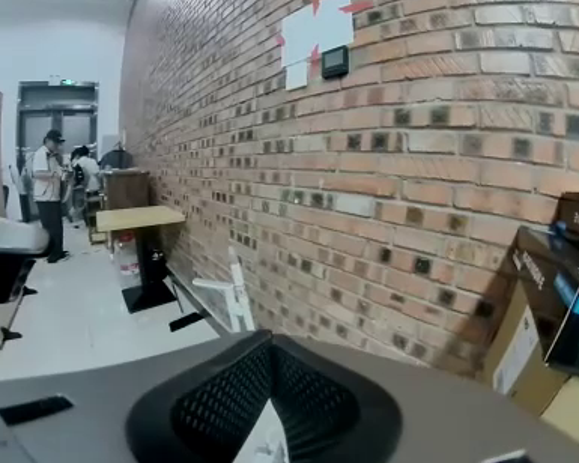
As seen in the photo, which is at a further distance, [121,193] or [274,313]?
[121,193]

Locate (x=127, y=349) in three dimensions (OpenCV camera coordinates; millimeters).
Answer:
(-998, 757, 1126)

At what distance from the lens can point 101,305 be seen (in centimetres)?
146.4

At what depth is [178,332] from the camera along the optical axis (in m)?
1.37

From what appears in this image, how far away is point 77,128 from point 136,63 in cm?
283.9

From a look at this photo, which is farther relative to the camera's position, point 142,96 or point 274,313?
point 142,96

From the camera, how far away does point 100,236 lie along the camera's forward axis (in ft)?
8.96

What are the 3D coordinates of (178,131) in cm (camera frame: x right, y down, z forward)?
(-82.7, -75.0, 148.1)

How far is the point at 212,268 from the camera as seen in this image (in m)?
1.34

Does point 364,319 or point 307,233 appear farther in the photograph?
point 307,233

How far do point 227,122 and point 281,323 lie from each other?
985mm

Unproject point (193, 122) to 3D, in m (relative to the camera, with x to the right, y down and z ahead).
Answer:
(-0.614, -0.705, 1.285)

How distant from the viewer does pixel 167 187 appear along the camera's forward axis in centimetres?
180.4

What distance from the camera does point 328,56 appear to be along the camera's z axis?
582mm

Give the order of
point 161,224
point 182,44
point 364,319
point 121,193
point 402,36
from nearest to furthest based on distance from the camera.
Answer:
point 402,36
point 364,319
point 182,44
point 121,193
point 161,224

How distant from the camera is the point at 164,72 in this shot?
1618 millimetres

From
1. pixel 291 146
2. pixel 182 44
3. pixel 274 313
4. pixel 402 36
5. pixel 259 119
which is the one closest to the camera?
pixel 402 36

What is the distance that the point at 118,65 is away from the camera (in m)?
3.80

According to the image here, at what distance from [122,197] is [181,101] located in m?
1.10

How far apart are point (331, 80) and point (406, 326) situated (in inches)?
29.54

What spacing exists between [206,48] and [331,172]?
1.17 m

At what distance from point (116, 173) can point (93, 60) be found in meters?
4.91

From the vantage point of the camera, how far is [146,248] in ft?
5.93
